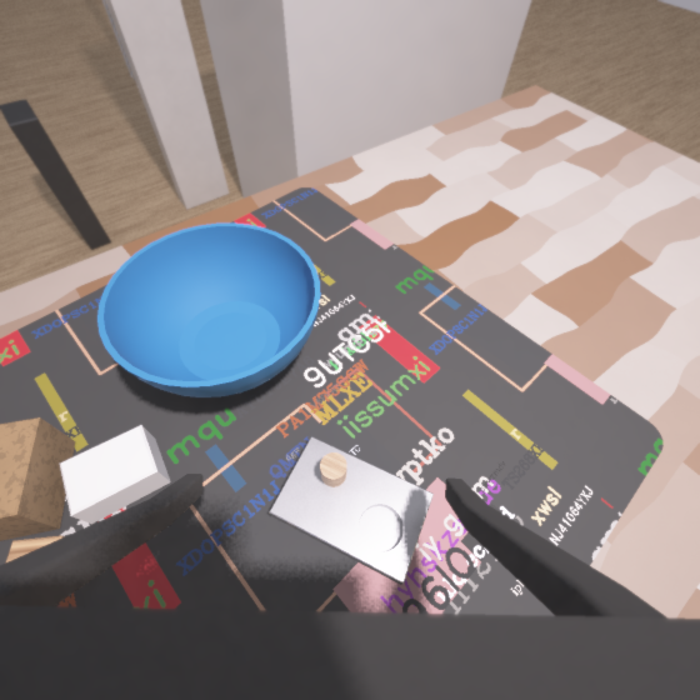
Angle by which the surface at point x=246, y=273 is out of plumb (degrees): 36
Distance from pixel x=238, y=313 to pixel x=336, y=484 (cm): 13.4
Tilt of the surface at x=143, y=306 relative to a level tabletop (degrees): 62
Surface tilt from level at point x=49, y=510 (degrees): 90
